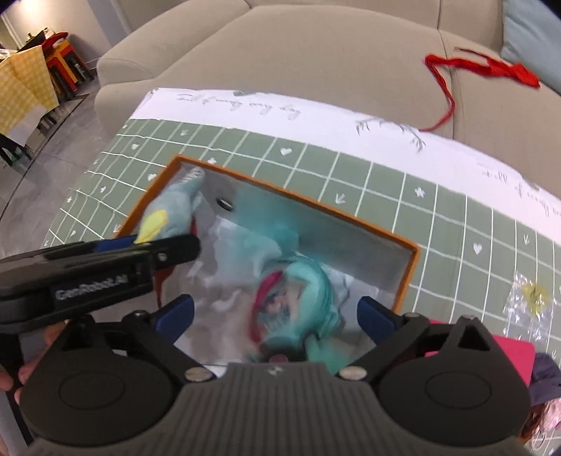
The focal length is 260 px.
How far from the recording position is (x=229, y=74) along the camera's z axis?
1.508 ft

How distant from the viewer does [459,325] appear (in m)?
0.07

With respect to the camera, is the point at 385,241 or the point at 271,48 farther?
the point at 271,48

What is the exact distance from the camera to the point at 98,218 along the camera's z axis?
0.34 m

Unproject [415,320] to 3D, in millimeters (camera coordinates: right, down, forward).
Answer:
(51, 31, 85)

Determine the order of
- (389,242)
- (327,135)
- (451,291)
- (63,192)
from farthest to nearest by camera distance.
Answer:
(63,192) → (327,135) → (451,291) → (389,242)

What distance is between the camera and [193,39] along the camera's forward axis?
0.60 m

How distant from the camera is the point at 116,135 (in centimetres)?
42.8

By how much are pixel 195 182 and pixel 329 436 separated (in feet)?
0.60

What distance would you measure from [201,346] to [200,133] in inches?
12.03

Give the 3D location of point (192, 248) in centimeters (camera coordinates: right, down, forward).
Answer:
(-5.4, 0.7, 15.8)

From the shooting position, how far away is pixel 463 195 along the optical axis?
27.6cm

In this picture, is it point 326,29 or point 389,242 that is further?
point 326,29

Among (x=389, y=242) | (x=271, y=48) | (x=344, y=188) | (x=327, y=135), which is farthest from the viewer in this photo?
(x=271, y=48)

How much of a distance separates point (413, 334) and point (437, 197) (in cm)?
26.6

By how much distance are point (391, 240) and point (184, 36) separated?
2.711 feet

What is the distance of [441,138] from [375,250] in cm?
28.7

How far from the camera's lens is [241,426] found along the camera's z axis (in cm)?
3.8

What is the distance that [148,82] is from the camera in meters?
0.54

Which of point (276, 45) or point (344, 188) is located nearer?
point (344, 188)

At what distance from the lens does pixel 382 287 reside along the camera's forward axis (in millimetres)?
224

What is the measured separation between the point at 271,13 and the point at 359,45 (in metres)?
0.39

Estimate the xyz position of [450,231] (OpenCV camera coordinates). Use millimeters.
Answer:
(199, -6, 259)
